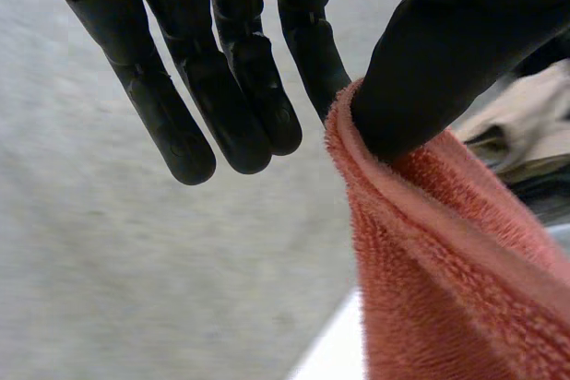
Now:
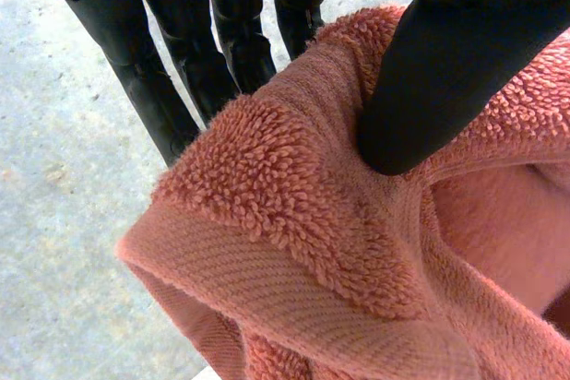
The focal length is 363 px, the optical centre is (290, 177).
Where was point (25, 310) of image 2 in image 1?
out of view
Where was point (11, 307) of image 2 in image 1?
out of view
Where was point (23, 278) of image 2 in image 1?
out of view
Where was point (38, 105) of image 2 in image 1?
out of view
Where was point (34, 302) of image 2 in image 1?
out of view
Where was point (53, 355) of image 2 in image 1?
out of view
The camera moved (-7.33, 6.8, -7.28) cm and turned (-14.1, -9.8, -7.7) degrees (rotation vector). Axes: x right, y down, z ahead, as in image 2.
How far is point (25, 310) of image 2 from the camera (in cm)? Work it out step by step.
Same point in image 1: out of view, so can't triangulate
Depth by eye ≈ 54.1 cm
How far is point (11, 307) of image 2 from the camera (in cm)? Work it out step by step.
Same point in image 1: out of view, so can't triangulate
Depth by eye ≈ 53.5 cm
